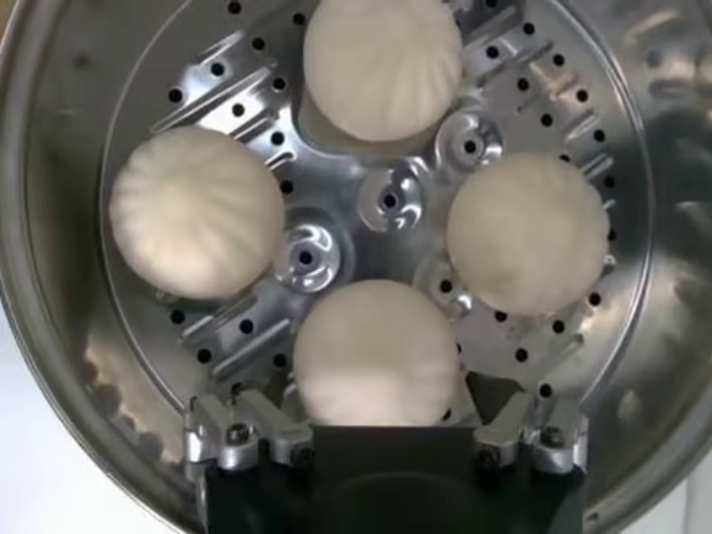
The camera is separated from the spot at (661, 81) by 9 inches.
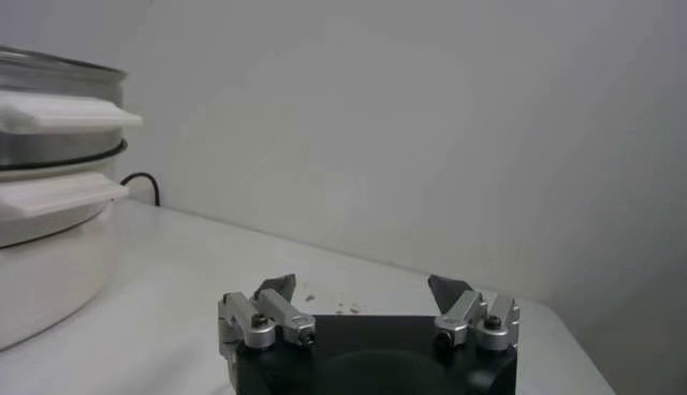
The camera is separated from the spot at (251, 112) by 22 inches.
